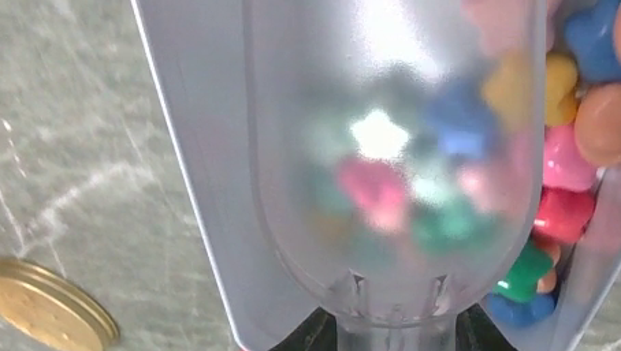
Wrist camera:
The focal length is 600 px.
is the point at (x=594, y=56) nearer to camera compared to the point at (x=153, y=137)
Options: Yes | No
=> Yes
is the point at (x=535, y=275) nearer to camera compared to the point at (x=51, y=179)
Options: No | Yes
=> Yes
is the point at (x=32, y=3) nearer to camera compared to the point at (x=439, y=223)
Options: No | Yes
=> No
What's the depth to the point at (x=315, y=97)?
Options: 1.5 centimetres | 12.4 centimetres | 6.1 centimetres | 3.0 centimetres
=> 12.4 centimetres
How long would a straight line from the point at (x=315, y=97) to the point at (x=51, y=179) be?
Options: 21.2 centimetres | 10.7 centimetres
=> 21.2 centimetres
